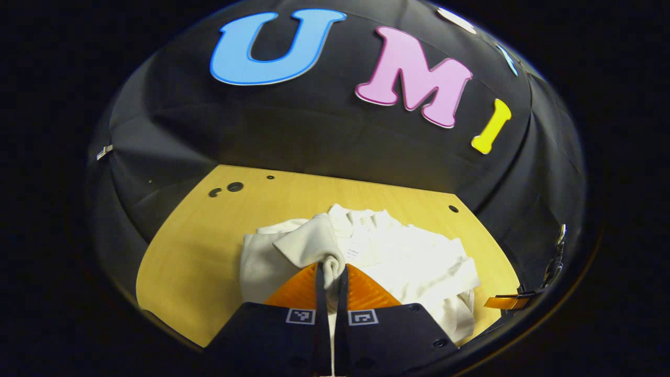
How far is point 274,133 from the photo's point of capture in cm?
43.8

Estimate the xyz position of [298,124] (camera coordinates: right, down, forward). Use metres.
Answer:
(-0.100, -0.211, 0.422)

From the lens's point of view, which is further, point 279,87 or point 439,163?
point 439,163

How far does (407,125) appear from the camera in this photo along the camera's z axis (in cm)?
42.6

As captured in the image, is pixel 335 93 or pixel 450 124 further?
pixel 450 124

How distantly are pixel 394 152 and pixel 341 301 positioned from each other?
51.9 centimetres

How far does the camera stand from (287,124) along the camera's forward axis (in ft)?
1.373

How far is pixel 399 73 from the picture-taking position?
0.296 meters

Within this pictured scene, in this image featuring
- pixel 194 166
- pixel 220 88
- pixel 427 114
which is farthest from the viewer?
pixel 194 166

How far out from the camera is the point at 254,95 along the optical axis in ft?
1.082

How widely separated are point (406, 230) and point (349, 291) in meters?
0.385

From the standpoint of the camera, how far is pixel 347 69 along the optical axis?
0.975 ft

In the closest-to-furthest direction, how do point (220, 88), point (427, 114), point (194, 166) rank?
1. point (220, 88)
2. point (427, 114)
3. point (194, 166)

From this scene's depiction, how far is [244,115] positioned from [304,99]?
17.9 cm

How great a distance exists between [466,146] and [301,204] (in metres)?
0.646

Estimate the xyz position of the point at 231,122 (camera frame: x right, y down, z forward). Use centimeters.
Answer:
(-30.1, -23.2, 38.5)

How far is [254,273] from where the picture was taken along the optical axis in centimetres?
17.5

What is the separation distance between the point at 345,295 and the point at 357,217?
0.363 meters

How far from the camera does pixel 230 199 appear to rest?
0.420 m

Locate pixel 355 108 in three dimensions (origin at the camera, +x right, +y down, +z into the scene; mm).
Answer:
(55, -249, 385)

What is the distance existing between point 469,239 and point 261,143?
827 mm

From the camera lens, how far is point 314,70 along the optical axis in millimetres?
295
